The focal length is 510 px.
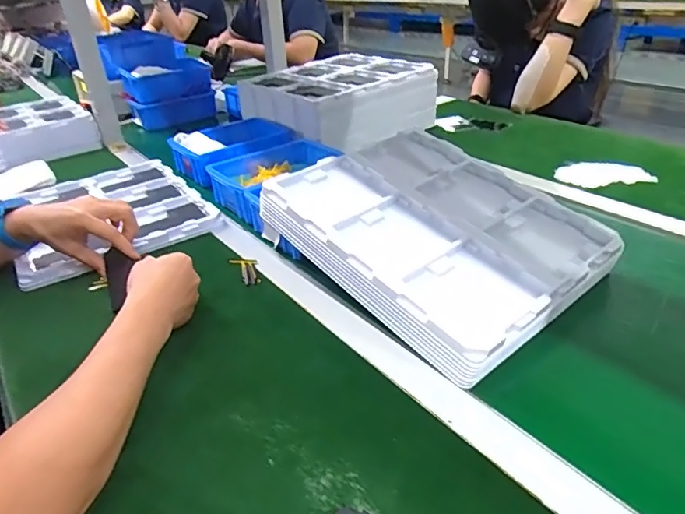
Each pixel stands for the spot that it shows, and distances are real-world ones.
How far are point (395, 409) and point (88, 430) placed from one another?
0.811ft

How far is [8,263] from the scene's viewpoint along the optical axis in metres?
0.63

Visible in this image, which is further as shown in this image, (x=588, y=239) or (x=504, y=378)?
(x=588, y=239)

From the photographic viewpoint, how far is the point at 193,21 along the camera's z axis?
2339mm

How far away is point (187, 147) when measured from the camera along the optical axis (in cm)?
92.8

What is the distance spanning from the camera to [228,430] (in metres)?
0.42

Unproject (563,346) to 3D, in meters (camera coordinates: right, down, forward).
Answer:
(0.229, 0.093, 0.543)

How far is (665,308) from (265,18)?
1064 millimetres

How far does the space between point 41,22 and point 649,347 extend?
2704mm

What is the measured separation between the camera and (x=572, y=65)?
114.2 centimetres

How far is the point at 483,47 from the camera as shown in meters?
1.23

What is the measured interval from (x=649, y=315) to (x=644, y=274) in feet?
0.20

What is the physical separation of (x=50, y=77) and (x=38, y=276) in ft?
5.24

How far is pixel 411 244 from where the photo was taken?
54.4 cm

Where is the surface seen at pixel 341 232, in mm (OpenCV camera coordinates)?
(-2, -26, 545)

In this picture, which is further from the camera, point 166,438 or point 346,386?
point 346,386

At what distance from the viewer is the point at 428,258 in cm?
53.2

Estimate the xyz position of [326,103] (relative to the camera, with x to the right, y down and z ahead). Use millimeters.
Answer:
(-30, -276, 914)

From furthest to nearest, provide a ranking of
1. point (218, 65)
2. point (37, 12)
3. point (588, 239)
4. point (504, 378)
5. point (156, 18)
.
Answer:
point (156, 18)
point (37, 12)
point (218, 65)
point (588, 239)
point (504, 378)

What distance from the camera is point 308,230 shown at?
54.3 centimetres

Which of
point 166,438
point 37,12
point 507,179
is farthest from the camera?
point 37,12

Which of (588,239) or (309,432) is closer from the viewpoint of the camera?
(309,432)

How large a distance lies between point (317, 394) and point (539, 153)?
70.9cm
